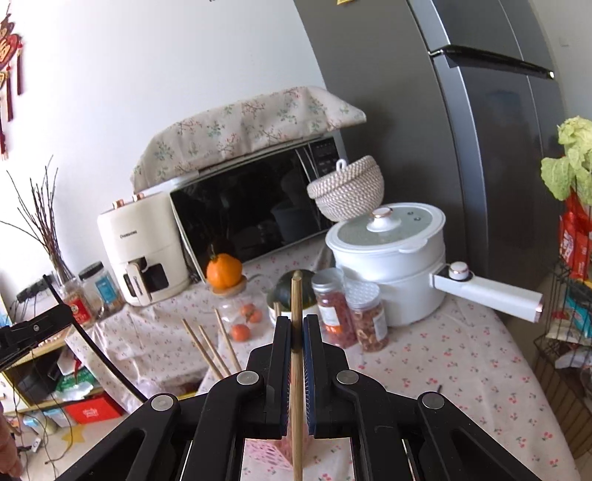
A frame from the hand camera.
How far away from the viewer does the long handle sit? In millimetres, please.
340 mm.

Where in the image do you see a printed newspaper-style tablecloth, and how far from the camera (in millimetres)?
Not in view.

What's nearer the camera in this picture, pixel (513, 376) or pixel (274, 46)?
Pixel (513, 376).

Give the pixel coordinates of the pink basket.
(266, 454)

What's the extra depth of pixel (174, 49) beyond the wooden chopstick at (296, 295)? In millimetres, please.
651 mm.

